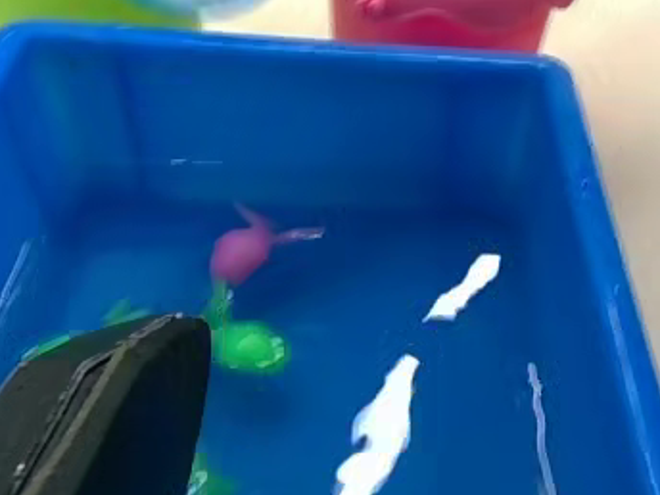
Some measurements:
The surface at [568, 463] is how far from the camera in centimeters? Around 18.9 centimeters
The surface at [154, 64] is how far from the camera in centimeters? Around 25.7 centimeters
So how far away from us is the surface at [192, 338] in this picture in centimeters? Around 9.0 centimeters
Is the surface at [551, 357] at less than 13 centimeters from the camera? No
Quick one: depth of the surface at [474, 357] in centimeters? Around 23.8 centimeters
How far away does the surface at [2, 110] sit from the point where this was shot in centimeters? Around 24.7 centimeters
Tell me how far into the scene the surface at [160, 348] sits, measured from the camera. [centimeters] Around 7.8 centimeters
